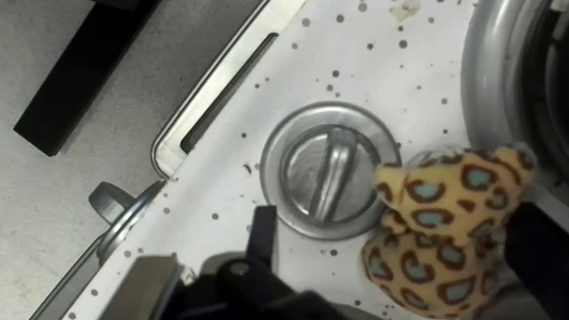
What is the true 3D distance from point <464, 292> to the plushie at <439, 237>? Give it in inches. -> 0.8
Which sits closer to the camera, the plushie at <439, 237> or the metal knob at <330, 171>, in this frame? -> plushie
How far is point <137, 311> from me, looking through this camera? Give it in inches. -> 3.9
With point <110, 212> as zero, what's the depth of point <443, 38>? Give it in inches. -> -2.9
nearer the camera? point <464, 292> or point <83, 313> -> point <464, 292>
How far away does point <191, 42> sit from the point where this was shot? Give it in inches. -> 29.7
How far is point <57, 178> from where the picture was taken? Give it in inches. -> 32.1
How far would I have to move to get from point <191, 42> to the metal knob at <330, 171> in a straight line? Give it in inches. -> 24.5
